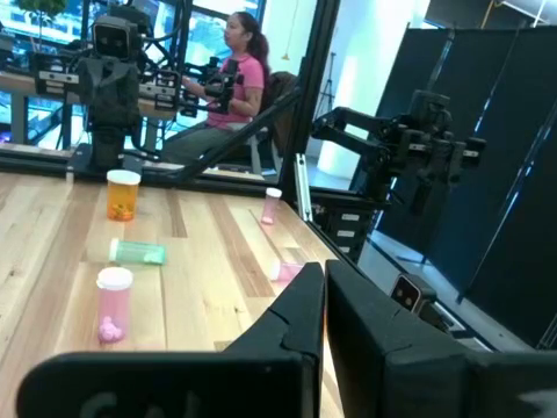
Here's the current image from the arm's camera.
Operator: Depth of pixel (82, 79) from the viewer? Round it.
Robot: Approximately 51 cm.
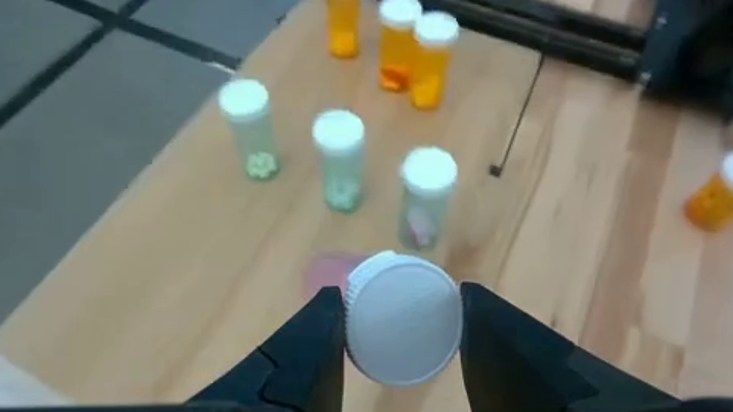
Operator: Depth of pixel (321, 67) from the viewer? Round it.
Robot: Approximately 36 cm.
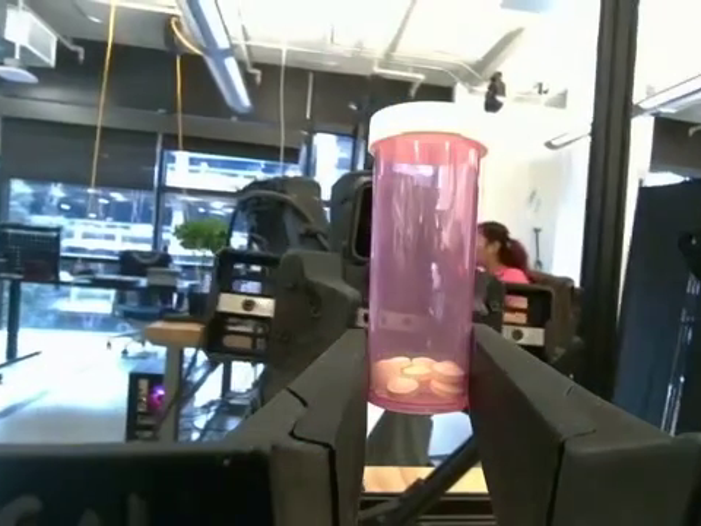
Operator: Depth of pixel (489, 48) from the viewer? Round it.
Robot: Approximately 429 cm.
